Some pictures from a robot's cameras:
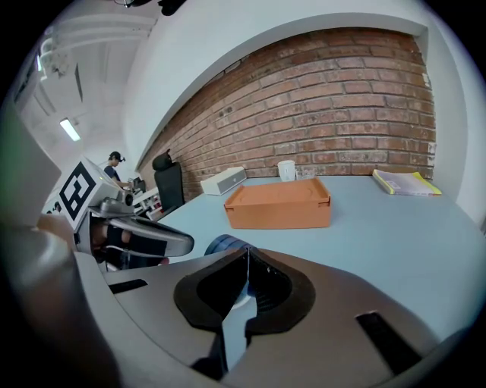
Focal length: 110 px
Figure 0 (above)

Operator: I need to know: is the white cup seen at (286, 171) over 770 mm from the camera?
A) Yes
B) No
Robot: B)
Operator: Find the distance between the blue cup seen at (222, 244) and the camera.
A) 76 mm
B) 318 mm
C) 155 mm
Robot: C)
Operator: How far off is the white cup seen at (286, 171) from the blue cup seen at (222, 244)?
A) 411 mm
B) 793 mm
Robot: A)
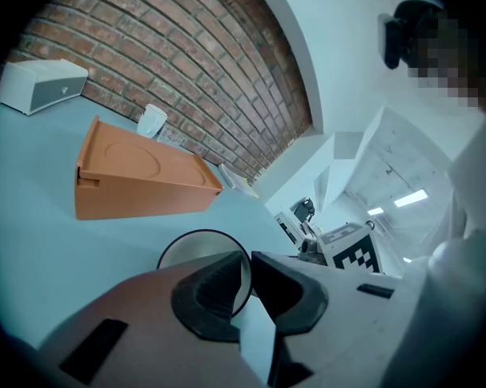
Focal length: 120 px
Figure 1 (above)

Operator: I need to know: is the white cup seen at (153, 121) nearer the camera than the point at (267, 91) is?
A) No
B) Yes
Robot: B)
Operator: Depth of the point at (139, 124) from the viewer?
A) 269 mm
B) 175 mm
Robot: A)
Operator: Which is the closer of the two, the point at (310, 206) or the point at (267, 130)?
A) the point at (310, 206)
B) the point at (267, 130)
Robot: B)
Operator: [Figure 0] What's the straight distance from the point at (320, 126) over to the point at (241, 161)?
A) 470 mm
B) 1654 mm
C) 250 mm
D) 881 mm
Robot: A)
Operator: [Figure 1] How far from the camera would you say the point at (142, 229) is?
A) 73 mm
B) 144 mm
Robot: B)
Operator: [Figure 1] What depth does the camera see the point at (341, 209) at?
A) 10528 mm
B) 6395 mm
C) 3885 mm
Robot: C)
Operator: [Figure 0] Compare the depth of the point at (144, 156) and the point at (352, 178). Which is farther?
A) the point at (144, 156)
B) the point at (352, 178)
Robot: A)
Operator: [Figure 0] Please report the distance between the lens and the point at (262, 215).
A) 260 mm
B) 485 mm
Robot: A)
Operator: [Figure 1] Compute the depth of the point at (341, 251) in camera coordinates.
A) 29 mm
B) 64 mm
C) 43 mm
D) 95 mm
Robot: D)
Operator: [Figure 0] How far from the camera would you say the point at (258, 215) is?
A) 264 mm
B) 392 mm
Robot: A)
